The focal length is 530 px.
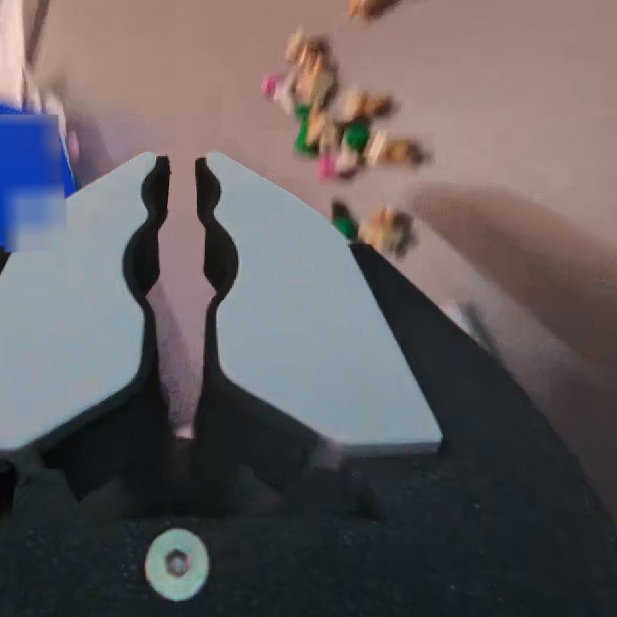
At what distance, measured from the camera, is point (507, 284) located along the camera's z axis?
0.134 meters

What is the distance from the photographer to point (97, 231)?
9.1cm

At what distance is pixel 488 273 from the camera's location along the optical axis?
137mm

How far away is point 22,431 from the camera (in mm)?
64

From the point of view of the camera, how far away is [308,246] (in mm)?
97

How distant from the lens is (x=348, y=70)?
158 mm

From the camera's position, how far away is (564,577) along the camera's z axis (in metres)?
0.066

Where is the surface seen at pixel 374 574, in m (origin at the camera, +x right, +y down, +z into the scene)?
(0.005, 0.023, 0.058)

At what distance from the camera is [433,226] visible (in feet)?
0.477

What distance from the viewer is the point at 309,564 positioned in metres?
0.057
